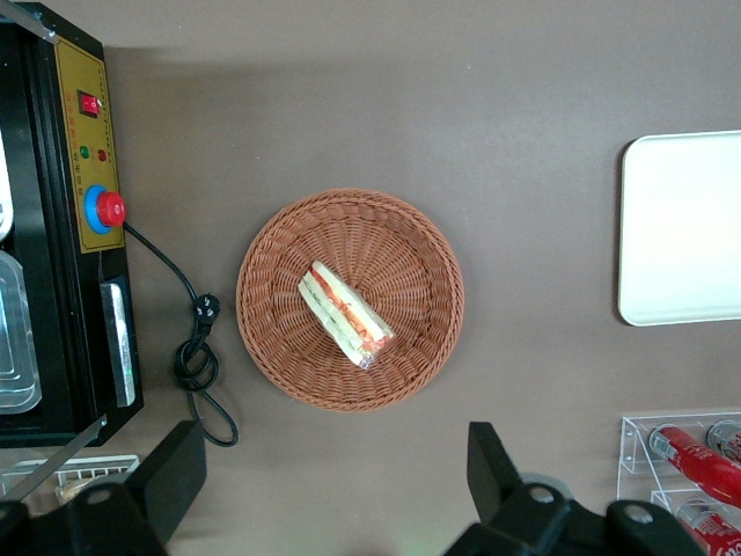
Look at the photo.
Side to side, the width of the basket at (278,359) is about 29cm.
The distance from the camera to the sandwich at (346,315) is 53cm.
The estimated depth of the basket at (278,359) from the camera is 60cm.
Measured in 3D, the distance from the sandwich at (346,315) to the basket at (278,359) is 13cm.
